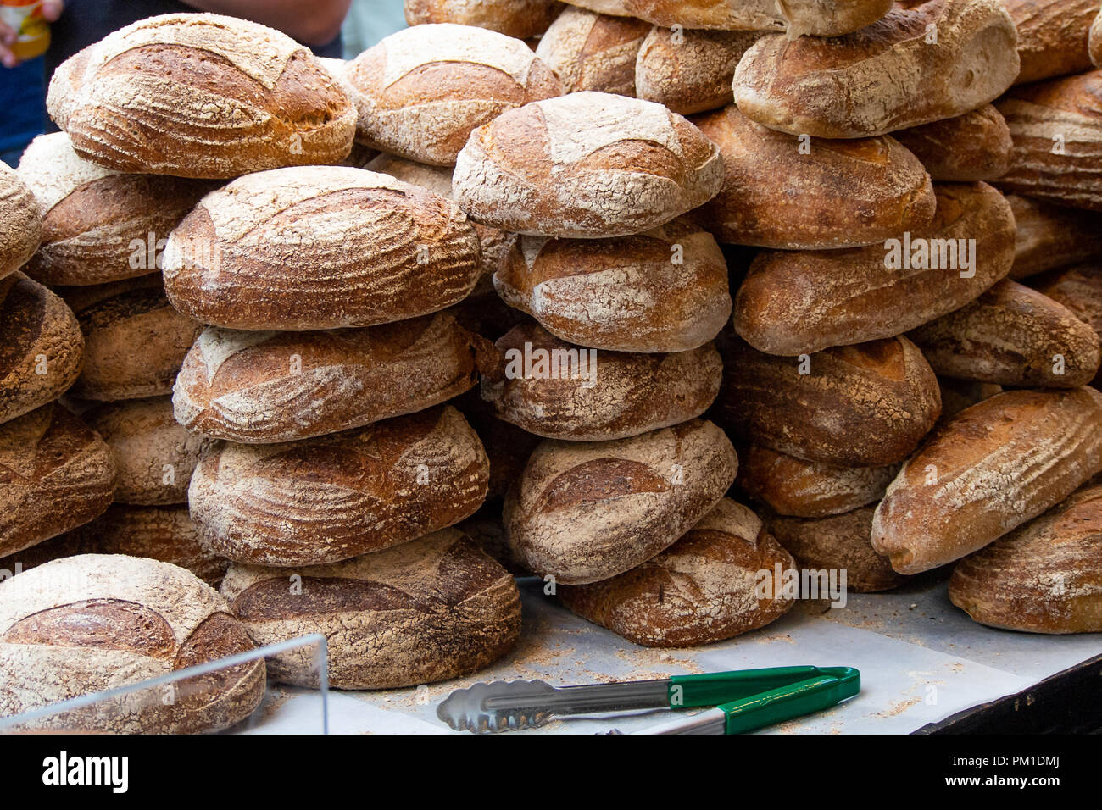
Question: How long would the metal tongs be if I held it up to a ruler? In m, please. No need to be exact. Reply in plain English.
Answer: The real-world length of the metal tongs comes to approximately 0.3 m.

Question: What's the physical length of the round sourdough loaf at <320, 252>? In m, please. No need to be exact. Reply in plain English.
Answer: The true length of the round sourdough loaf at <320, 252>, not its pixel size, is 0.2 m.

